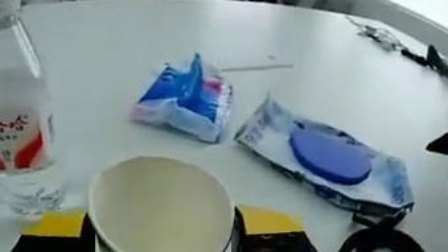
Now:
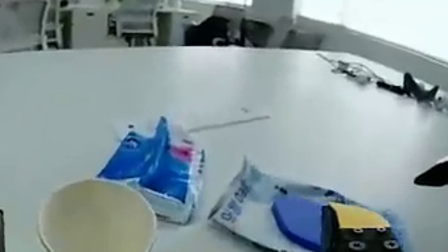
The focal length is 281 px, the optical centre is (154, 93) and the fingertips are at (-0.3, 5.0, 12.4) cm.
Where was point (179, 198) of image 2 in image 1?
[208, 119]
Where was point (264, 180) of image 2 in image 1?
[285, 114]
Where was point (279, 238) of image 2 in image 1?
[294, 162]
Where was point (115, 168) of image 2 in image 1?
[153, 96]
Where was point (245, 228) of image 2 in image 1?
[265, 150]
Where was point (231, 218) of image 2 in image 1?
[254, 140]
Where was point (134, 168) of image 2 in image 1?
[170, 95]
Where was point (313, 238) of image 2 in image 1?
[323, 166]
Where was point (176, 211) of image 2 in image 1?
[205, 130]
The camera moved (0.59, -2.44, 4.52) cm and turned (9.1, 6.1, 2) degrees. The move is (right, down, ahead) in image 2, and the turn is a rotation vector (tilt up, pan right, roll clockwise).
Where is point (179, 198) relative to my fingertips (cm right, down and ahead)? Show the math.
Match in image 1: (208, 119)
Lens distortion: too large to triangulate
Depth by eye: about 26.5 cm
Right of the camera: about 2.5 cm
Down from the camera: about 10.5 cm
Offset = (right, down, depth) - fingertips = (2.5, 10.5, 26.5) - (-0.3, 5.0, 12.4) = (2.8, 5.5, 14.1) cm
Between the fingers? no
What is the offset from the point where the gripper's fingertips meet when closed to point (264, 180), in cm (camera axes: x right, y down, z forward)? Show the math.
Match in image 1: (285, 114)
Lens distortion: too large to triangulate
Depth by eye: about 29.6 cm
Right of the camera: about 12.8 cm
Down from the camera: about 10.1 cm
Offset = (right, down, depth) - fingertips = (12.8, 10.1, 29.6) - (-0.3, 5.0, 12.4) = (13.1, 5.1, 17.2) cm
Between the fingers? no
